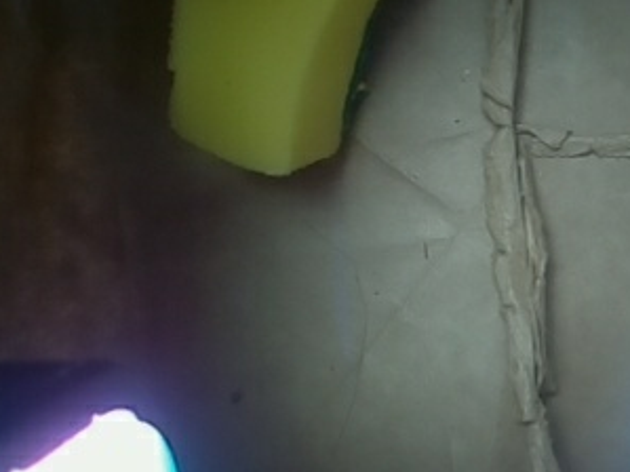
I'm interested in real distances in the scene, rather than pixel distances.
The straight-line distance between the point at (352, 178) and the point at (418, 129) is 0.8 inches.
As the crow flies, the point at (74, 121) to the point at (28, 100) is 0.5 inches.
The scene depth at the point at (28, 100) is 6.9 inches.
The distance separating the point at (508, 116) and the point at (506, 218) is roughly 0.9 inches.
